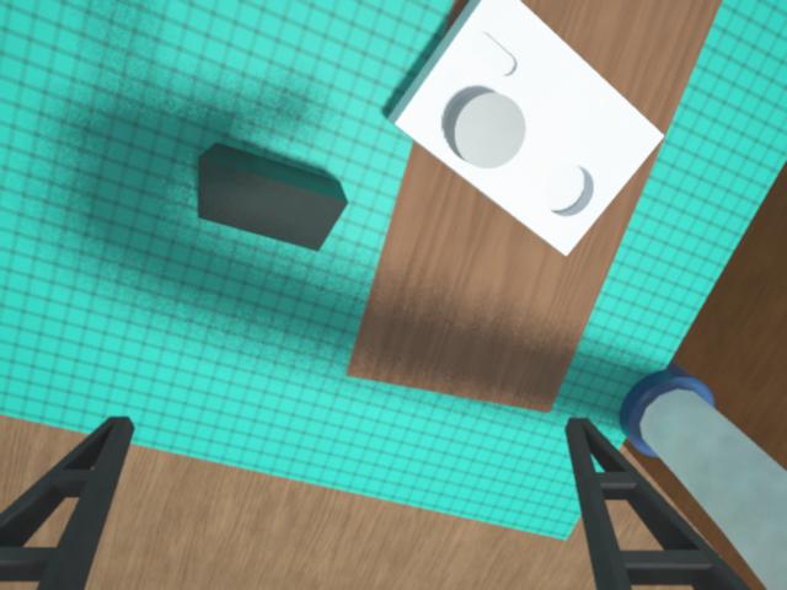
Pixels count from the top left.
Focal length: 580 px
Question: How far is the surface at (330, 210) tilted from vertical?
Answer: 35 deg

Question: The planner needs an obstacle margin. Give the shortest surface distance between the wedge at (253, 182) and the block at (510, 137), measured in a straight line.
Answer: 6 centimeters

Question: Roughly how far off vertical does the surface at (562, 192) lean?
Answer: 90 deg

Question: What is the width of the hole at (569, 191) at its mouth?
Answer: 4 centimeters

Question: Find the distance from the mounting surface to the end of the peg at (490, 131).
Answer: 3 centimeters

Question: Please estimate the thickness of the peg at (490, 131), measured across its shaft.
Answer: 5 centimeters

